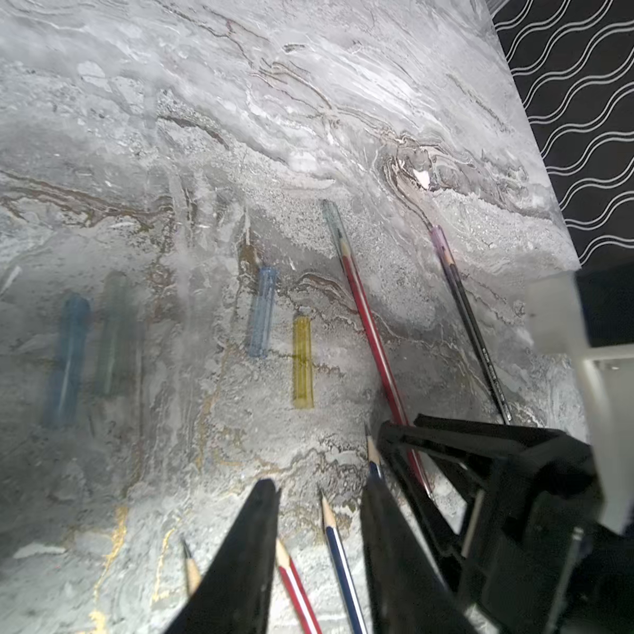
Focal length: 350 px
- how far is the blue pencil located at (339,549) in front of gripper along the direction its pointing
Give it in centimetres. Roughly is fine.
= 4
